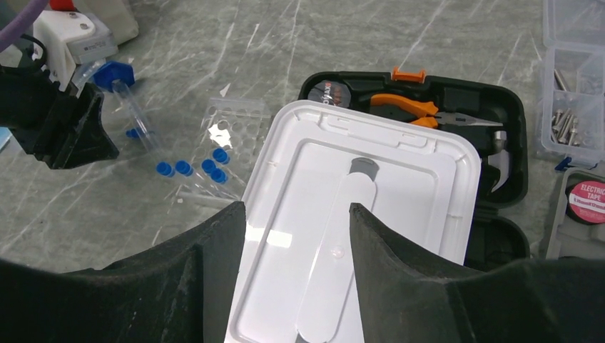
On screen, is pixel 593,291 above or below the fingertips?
below

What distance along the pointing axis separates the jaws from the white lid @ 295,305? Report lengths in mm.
9 mm

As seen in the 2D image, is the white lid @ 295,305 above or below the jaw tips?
below

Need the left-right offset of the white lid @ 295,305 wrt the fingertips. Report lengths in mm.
7 mm left

